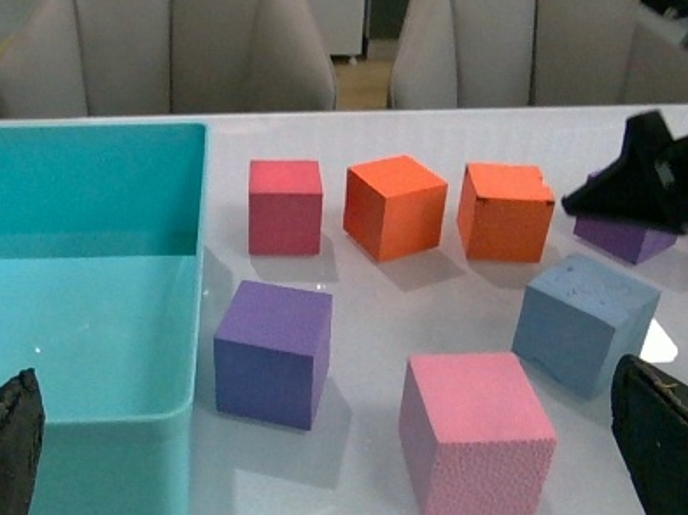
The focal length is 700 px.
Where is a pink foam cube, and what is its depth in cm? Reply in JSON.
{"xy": [286, 188], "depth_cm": 55.4}
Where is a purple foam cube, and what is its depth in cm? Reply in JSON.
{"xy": [632, 242], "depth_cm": 55.5}
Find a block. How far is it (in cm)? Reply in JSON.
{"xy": [477, 430], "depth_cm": 33.4}
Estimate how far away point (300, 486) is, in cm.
38.4
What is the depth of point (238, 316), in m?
0.409
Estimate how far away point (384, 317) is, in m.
0.513
